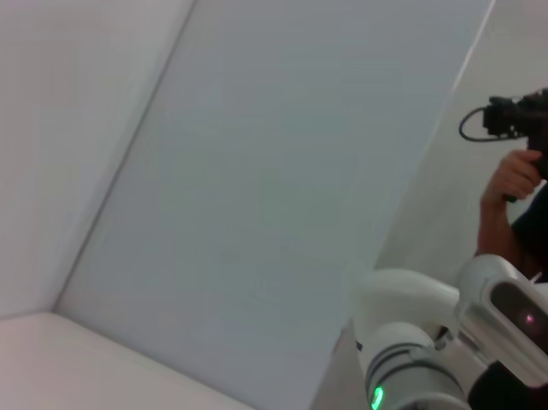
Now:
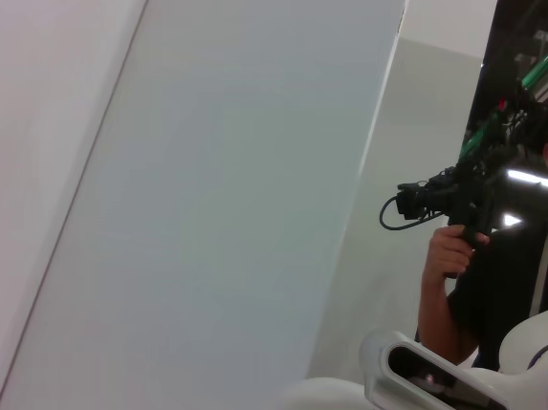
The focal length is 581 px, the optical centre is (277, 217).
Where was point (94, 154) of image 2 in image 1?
[181, 27]
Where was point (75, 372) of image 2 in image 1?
[146, 241]
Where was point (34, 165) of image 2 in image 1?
[125, 31]
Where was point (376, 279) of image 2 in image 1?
[442, 195]
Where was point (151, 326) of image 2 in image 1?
[221, 208]
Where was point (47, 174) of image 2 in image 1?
[135, 42]
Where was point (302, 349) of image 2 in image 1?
[366, 250]
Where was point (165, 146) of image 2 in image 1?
[253, 27]
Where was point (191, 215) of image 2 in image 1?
[272, 103]
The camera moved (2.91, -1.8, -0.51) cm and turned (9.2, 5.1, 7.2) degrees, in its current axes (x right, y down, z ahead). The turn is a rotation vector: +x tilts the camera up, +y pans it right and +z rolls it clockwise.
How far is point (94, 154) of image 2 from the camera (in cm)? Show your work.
Same point in image 1: (181, 27)
Lens distortion: small
Corrected for the turn = (181, 27) rotated by (-9.2, -5.1, -7.2) degrees = (114, 139)
Shift in x = 114 - 94 = 20 px
Pixels from centre = 114 - 277 = -163 px
Depth = (focal length * move right - pixels from centre * move ahead) / shift = (581 * 2.91 - (-163) * (-0.51)) / 20 = (1690.71 - 83.13) / 20 = 1607.58 / 20 = 80.4 cm
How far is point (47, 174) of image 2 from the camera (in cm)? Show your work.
Same point in image 1: (135, 42)
Lens distortion: small
Corrected for the turn = (135, 42) rotated by (-9.2, -5.1, -7.2) degrees = (69, 158)
Shift in x = 69 - 47 = 22 px
Pixels from centre = 69 - 277 = -208 px
Depth = (focal length * move right - pixels from centre * move ahead) / shift = (581 * 2.91 - (-208) * (-0.51)) / 22 = (1690.71 - 106.08) / 22 = 1584.63 / 22 = 72.0 cm
